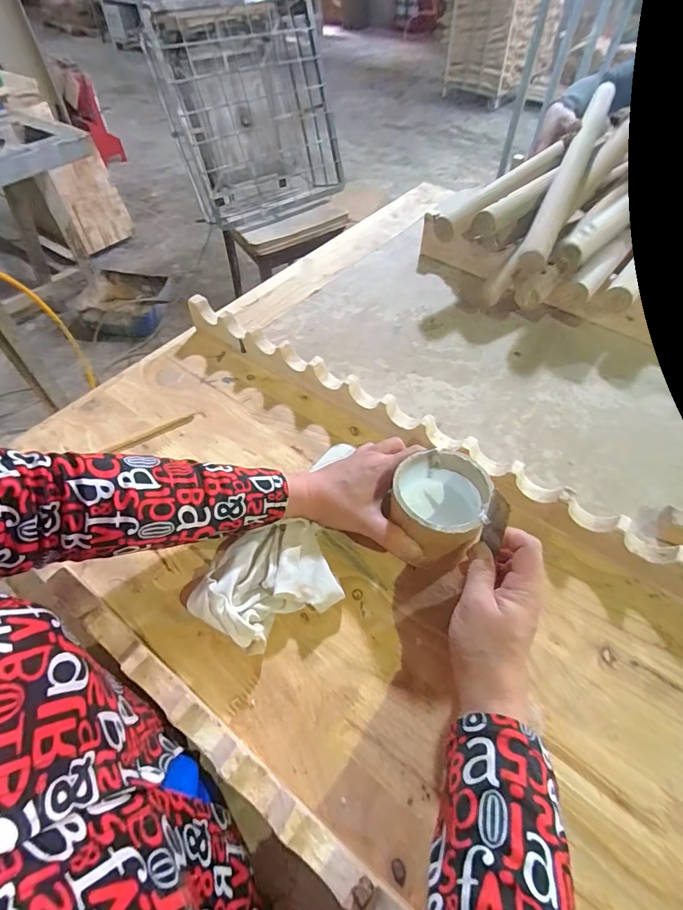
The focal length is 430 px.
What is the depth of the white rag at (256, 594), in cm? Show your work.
Opposite edges: (189, 613), (319, 528)
Physical size ≈ 13.4 cm
Size in the image = √((319 - 189)² + (613 - 528)²) = 155 px
Distance from the camera = focal length · physical size / size in the image = 430 · 13.4 / 155 = 37.2 cm
